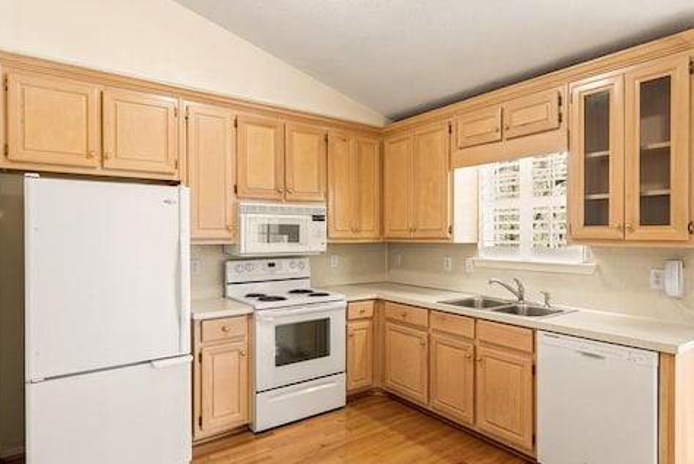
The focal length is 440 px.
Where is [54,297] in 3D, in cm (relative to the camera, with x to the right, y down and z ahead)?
(-143, 33, 225)

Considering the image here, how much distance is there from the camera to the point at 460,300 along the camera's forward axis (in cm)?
336

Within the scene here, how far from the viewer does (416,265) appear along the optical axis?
4.15 m

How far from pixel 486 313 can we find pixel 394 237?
136 centimetres

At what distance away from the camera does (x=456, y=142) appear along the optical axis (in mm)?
3331

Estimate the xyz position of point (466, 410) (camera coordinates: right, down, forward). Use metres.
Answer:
(0.80, 1.20, 2.90)

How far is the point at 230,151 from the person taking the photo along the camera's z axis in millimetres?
3281

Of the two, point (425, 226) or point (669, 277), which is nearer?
point (669, 277)

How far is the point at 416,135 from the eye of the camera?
371 centimetres

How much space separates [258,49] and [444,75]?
149cm

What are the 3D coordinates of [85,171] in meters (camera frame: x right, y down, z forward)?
(-1.59, -0.37, 2.80)

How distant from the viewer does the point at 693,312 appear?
2.32m

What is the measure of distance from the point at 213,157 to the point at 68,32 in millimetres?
1114

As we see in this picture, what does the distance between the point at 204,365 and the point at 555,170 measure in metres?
2.72

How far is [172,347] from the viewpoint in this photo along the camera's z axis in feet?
8.39

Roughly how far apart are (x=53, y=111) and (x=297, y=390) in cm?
235

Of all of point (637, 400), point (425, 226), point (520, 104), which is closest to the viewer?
point (637, 400)

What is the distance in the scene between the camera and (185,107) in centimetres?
311

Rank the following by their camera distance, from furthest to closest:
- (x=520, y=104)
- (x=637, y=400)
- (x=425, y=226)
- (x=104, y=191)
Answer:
1. (x=425, y=226)
2. (x=520, y=104)
3. (x=104, y=191)
4. (x=637, y=400)

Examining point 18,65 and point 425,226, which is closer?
point 18,65

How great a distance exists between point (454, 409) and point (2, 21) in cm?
369

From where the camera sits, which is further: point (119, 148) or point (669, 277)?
point (119, 148)

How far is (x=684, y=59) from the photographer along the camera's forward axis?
6.90 feet
